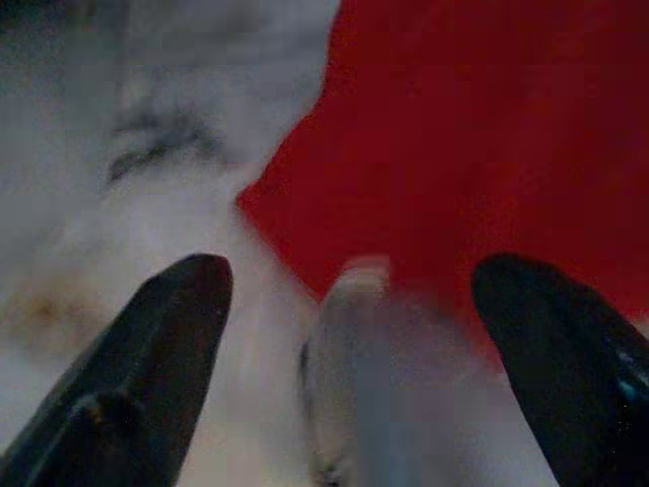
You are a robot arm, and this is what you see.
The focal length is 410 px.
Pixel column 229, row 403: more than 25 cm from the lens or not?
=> yes
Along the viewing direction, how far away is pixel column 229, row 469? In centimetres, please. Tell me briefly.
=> I'd say 49 cm.
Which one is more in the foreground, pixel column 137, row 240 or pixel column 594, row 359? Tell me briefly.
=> Going with pixel column 594, row 359.
